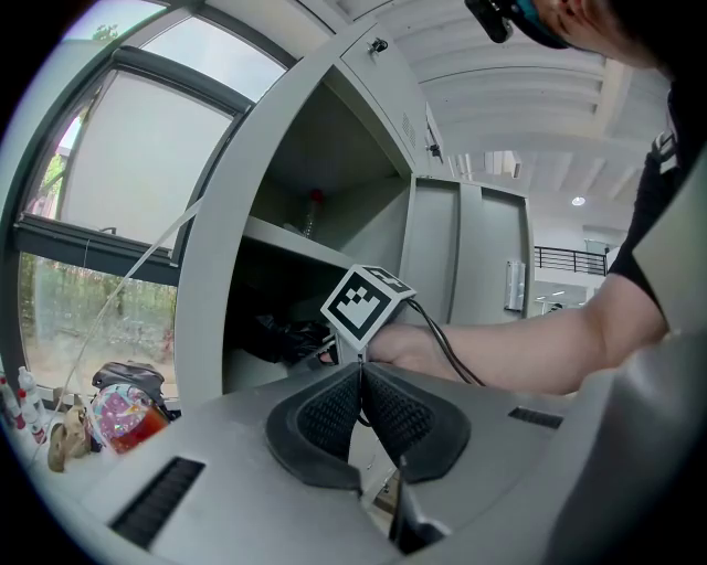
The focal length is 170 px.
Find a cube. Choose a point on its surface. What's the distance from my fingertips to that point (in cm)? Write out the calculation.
Where the fingertips would meet: pixel (366, 358), depth ≈ 11.0 cm
Cube: pixel (366, 307), depth ≈ 17.0 cm
Forward = object depth - fingertip depth = 17.0 - 11.0 = 6.0 cm
Right of the fingertips ≈ 0.3 cm
Down from the fingertips ≈ -2.7 cm
Total distance = √(forward² + right² + down²) = √(6.0² + 0.3² + (-2.7)²) = 6.6 cm
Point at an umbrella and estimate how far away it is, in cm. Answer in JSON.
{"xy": [276, 333], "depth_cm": 23.6}
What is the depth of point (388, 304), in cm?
16.3
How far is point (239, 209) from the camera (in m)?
0.086
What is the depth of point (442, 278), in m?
0.271
